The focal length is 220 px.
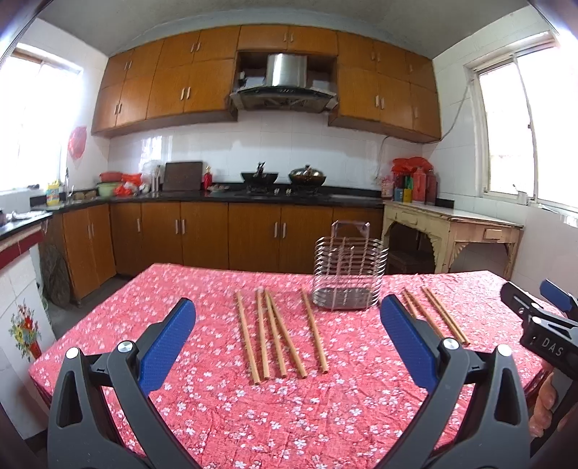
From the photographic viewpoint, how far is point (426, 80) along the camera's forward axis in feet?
5.062

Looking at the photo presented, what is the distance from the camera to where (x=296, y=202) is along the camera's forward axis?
1564 mm

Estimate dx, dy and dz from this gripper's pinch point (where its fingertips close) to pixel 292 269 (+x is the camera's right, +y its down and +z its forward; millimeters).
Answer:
(33, 227, 1552)

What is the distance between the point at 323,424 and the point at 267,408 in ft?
0.218

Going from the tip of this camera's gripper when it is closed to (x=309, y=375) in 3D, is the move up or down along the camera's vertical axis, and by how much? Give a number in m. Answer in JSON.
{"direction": "down", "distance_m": 0.154}

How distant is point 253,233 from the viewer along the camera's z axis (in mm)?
1598

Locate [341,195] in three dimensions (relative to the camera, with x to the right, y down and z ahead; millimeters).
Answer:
(520, -380, 2110)

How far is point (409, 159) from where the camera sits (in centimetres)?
195.9

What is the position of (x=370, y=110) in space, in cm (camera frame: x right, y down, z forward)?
(70.8, -107.1, 161.2)

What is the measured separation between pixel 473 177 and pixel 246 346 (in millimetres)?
2019

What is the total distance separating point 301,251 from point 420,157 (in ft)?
5.370

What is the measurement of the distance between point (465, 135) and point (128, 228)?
3.022m

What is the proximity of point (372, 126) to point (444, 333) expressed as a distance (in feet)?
6.431

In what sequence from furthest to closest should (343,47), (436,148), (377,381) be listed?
(436,148), (343,47), (377,381)

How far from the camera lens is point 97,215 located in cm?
133.0

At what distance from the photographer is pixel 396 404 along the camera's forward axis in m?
0.191

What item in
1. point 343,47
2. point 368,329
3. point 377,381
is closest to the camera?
point 377,381

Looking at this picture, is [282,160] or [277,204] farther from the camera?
[282,160]

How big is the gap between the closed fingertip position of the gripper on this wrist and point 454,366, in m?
0.099

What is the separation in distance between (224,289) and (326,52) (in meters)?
2.062

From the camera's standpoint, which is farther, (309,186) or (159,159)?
(159,159)

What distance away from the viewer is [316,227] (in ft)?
5.299

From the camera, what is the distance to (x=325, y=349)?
311mm

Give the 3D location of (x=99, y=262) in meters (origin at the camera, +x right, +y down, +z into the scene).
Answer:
(-1.585, 0.229, 1.358)

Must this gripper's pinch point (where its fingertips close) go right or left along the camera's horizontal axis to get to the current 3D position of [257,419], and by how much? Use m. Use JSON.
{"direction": "left", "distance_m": 0.034}

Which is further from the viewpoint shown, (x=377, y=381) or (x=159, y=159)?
(x=159, y=159)

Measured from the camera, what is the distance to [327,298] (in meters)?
0.458
